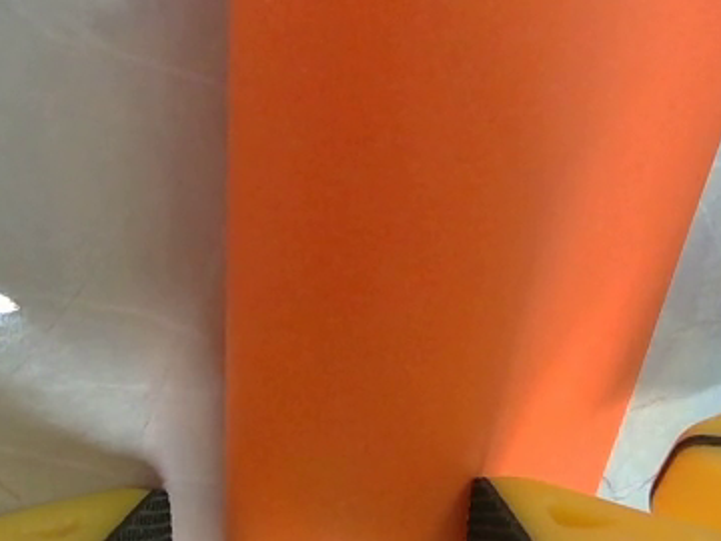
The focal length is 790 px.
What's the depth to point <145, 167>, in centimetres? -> ~6.8 centimetres
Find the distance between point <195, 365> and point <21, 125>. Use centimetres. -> ~3.4 centimetres
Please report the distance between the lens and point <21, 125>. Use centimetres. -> ~6.0 centimetres
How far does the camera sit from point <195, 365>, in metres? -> ~0.084 metres
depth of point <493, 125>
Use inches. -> ~3.3 inches
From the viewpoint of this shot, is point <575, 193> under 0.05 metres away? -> nope
